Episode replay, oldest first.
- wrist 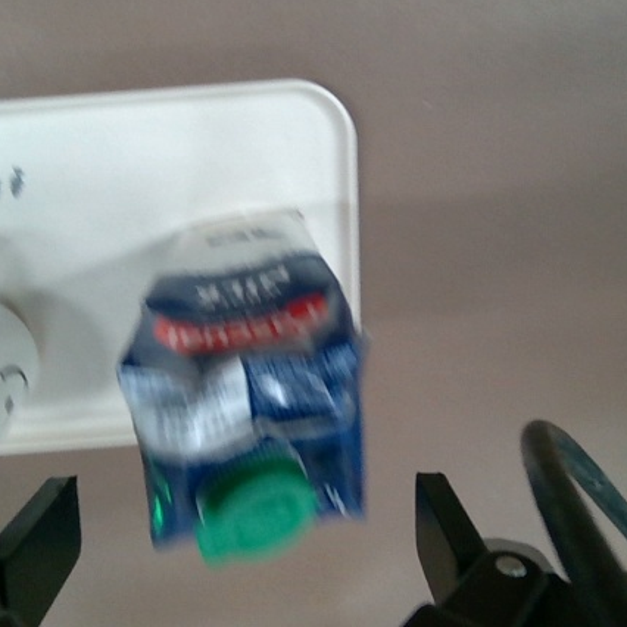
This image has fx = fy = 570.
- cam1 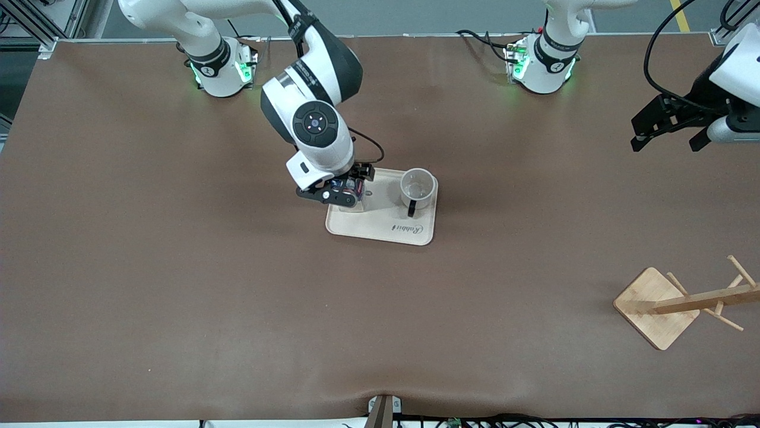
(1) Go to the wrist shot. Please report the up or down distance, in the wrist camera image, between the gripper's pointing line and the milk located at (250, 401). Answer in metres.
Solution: Up 0.03 m.
